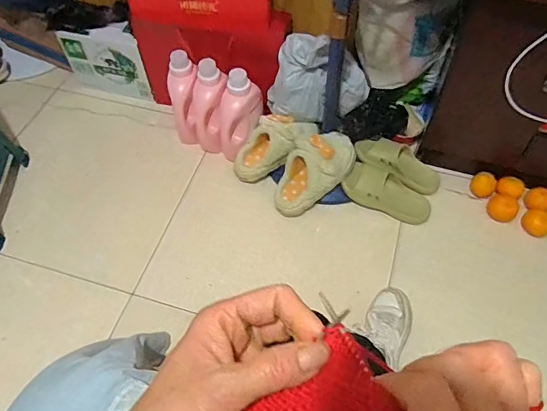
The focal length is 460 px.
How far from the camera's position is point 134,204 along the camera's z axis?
4.217ft

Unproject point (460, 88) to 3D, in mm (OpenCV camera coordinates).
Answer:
(417, -259, 1017)

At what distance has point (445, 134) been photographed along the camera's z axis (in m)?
1.167

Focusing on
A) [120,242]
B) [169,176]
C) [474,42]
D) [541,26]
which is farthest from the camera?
[169,176]

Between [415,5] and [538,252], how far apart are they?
2.211 ft

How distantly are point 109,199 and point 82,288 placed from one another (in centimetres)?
28.5

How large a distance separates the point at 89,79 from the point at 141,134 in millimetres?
262

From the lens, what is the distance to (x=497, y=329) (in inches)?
40.16

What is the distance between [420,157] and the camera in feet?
4.168

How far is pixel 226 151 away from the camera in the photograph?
1279 mm

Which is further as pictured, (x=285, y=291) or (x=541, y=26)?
(x=541, y=26)

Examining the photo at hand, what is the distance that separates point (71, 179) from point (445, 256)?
42.08 inches

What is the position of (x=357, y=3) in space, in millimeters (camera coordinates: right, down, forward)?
(200, -478, 1083)

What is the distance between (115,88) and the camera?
148.2cm

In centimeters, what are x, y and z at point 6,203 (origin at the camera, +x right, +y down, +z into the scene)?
(-76.8, -0.6, 131.4)

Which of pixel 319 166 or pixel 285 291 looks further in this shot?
pixel 319 166

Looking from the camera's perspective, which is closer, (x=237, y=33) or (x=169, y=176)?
(x=237, y=33)

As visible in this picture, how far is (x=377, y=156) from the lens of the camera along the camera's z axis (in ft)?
3.998

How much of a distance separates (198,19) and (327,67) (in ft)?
1.190

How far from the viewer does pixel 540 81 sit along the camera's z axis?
0.946m

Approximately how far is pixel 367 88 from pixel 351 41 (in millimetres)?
130

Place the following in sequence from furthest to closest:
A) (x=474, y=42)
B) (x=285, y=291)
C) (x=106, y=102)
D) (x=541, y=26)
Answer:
(x=106, y=102)
(x=474, y=42)
(x=541, y=26)
(x=285, y=291)

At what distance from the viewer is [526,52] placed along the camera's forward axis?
0.871m
